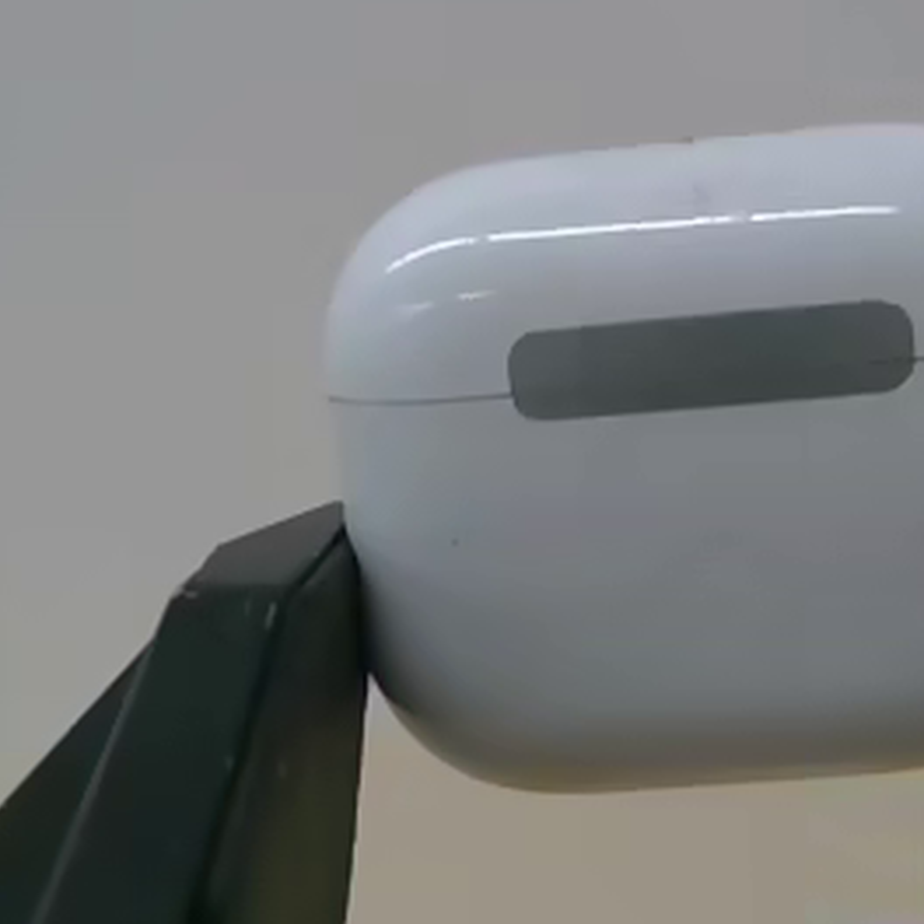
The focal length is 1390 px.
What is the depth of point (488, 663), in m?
0.090
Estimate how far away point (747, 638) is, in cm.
8.8
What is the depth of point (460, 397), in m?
0.085
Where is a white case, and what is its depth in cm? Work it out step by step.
Pixel: (726, 421)
Edges: (698, 142), (745, 774)
Apparent size = √((745 − 698)² + (774 − 142)²) = 634 px
Physical size ≈ 4.1 cm
Depth = focal length × physical size ÷ apparent size = 1390 × 4.1 ÷ 634 = 9.0 cm
